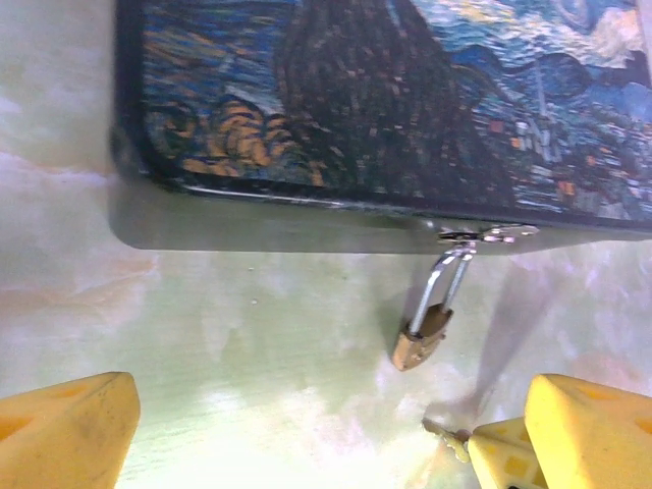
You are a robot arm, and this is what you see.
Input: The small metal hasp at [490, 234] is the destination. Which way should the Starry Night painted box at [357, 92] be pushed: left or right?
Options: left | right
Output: right
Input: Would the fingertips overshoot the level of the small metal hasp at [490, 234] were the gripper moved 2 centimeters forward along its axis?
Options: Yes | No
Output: No
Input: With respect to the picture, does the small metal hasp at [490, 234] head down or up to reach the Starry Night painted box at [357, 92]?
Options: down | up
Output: up
